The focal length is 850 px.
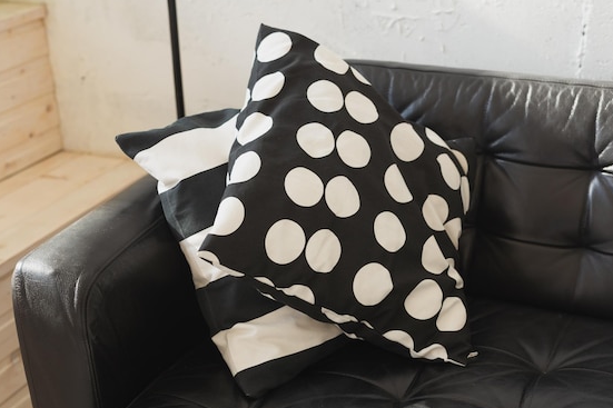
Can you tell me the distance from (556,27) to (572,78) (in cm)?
16

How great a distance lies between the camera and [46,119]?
2.27m

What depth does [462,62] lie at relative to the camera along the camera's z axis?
6.02ft

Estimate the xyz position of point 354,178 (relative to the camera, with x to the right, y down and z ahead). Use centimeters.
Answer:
(8, -4, 135)

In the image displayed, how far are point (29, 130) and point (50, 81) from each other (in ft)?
0.49

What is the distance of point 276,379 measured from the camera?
1.34 m

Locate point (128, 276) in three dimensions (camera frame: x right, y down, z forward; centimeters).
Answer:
(-28, 11, 134)

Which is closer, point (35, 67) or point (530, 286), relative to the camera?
point (530, 286)

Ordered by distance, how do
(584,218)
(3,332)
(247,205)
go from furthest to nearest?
(3,332) > (584,218) > (247,205)

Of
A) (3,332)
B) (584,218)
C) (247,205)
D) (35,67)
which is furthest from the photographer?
(35,67)

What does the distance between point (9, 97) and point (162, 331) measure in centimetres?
98

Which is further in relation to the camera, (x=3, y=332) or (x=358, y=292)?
(x=3, y=332)

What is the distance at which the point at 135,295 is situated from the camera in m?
1.35

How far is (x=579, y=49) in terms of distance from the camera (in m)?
1.73

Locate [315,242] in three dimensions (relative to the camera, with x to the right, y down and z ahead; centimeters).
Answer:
(1, 6, 129)

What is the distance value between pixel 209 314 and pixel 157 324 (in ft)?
0.29

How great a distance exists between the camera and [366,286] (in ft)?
4.32

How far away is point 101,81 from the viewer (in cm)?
222

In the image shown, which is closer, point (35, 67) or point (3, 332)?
point (3, 332)

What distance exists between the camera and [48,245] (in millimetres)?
1346

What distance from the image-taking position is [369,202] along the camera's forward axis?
4.42 feet

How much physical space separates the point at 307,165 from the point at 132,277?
33cm

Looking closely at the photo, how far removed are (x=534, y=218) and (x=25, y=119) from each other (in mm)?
1335
